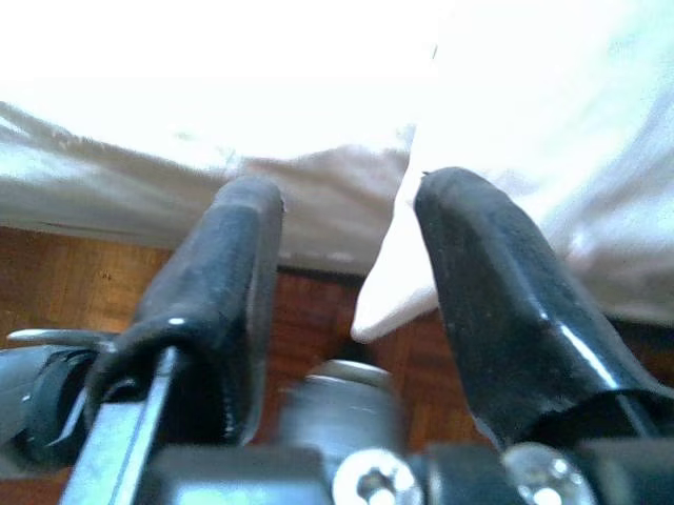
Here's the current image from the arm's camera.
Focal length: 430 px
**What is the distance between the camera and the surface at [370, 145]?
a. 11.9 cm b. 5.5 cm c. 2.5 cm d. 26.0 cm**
d

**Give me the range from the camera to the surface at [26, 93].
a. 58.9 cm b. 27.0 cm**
b

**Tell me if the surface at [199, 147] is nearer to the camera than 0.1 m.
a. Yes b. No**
b

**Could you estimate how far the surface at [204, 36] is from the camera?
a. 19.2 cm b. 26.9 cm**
b

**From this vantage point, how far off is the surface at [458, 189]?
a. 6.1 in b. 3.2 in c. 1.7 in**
b

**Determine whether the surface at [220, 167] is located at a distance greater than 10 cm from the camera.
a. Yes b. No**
a

